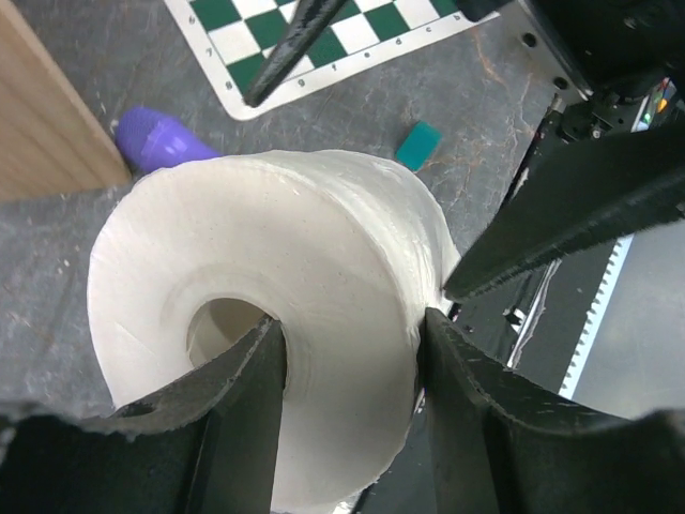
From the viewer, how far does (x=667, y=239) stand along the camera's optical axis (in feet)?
1.483

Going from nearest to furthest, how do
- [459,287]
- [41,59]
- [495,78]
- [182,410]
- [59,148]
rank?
[182,410], [459,287], [41,59], [59,148], [495,78]

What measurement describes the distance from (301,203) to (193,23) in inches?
15.41

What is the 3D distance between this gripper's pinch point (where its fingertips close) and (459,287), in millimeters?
38

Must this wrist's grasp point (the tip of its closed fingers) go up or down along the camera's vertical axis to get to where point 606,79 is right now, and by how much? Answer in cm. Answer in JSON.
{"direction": "up", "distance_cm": 8.2}

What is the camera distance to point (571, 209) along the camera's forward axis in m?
0.142

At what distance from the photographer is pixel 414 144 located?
0.428 m

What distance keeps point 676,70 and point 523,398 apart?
4.36 inches

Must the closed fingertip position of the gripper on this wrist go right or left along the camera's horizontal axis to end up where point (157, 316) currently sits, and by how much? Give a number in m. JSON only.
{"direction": "left", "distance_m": 0.061}

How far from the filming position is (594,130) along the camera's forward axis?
452 millimetres

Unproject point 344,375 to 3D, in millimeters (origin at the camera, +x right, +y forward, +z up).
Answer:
(1, 128, -33)

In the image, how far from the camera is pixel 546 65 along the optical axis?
16.3cm

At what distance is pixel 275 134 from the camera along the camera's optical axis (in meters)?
0.420

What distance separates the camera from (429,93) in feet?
1.483

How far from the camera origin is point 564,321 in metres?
0.414

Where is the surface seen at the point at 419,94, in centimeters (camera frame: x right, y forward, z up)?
(7.5, 45.0, 15.8)

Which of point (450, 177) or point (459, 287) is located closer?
point (459, 287)

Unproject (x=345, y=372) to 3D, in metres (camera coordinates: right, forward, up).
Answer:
(0.001, 0.128, -0.032)

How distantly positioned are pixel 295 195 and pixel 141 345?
0.073m

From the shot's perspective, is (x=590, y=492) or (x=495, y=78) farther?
(x=495, y=78)

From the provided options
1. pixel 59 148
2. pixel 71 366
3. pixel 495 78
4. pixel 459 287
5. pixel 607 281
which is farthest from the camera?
pixel 495 78

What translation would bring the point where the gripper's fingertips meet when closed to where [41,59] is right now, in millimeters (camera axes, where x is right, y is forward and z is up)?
(-156, 89, 118)

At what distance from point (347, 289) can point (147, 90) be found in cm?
37.0

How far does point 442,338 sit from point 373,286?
0.022 metres

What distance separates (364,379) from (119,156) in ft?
1.021

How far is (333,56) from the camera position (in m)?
0.445
